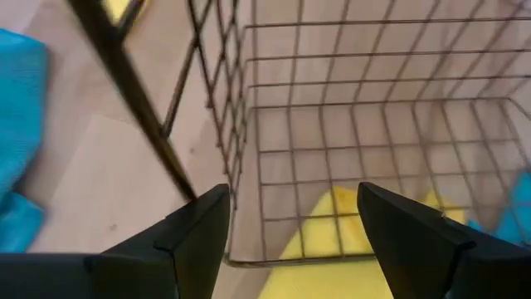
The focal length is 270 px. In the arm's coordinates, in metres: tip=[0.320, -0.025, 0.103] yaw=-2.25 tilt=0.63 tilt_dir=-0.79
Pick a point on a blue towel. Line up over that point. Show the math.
Blue towel: at (22, 51)
Going straight down, the gripper lands at: (268, 213)
Offset right in the picture ≈ -0.211 m
Offset up in the picture ≈ 0.132 m
Picture right, in the arm's axes = (cos(yaw), sin(yaw)) = (cos(-2.25), sin(-2.25)) = (-0.628, -0.778)
Picture up, in the arm's axes = (-sin(yaw), cos(yaw)) = (0.778, -0.628)
Move = offset right × picture right + offset up × picture up = -0.211 × (-0.628, -0.778) + 0.132 × (0.778, -0.628) = (0.235, 0.081) m
Goal = tip + move = (0.320, -0.025) + (0.235, 0.081) = (0.555, 0.056) m
Length of the move = √(0.235² + 0.081²) = 0.249 m
Lined up before moving (within 0.02 m)? 0.249 ≥ 0.02, so no
